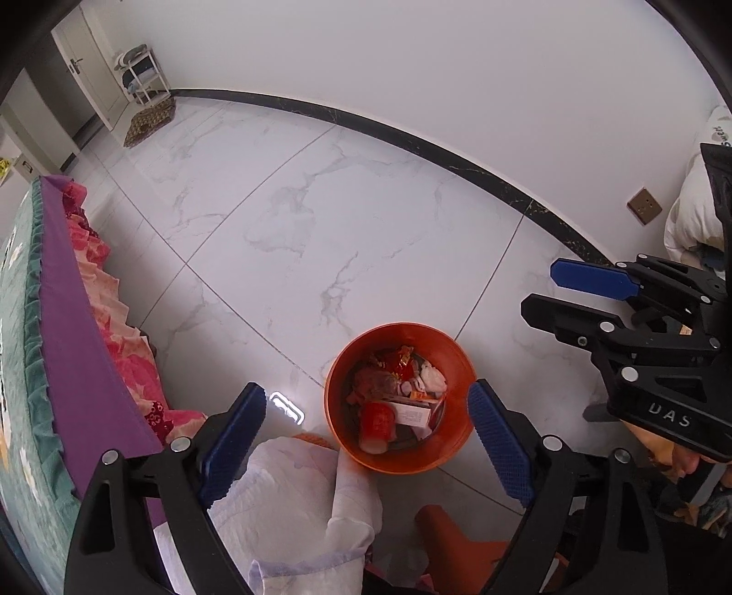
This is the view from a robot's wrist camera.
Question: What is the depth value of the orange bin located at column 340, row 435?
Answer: around 37.2 cm

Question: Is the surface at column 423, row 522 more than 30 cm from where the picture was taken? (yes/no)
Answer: yes

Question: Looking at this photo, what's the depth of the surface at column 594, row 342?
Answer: around 9.3 cm

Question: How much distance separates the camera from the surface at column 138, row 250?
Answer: around 81.2 cm

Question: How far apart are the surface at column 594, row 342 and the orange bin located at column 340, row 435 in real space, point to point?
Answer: around 34.8 cm

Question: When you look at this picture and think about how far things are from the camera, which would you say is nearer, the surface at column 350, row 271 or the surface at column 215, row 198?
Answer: the surface at column 350, row 271

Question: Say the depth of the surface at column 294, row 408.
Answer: around 63.2 cm

